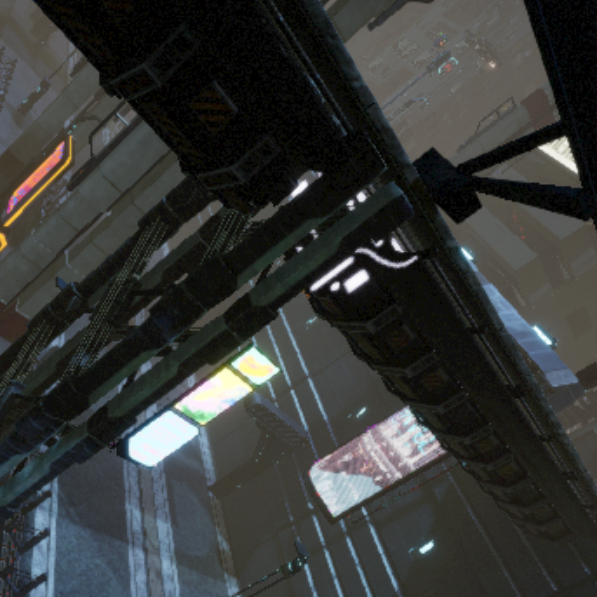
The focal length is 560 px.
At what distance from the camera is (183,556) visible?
1836 cm

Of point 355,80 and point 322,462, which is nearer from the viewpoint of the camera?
point 355,80

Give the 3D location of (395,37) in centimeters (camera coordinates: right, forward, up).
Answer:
(1029, 6903, 2836)

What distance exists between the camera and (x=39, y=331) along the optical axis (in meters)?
10.0

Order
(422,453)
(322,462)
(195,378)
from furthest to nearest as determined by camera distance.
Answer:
(195,378)
(322,462)
(422,453)

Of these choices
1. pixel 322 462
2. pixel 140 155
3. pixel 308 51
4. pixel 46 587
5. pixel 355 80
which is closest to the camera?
pixel 355 80

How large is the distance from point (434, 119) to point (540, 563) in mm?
51744

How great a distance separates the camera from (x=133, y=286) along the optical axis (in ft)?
29.2

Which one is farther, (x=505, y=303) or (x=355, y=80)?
(x=505, y=303)

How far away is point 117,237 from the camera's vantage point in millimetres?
17182

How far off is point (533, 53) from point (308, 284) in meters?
62.1

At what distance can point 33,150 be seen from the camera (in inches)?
994

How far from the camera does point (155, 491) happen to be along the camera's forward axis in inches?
768

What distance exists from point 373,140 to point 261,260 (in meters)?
2.02

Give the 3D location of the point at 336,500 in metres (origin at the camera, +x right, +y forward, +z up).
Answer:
(1.40, 20.33, -7.66)

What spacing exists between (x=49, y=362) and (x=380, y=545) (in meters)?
12.8

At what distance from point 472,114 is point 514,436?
5764 cm

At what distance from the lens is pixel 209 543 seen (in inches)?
796

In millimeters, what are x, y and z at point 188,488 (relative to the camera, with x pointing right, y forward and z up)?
(-4521, 21567, -7801)

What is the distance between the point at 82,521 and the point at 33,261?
807 cm

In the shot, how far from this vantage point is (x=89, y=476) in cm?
1696

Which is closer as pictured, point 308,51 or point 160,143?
point 308,51

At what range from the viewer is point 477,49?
48540 millimetres
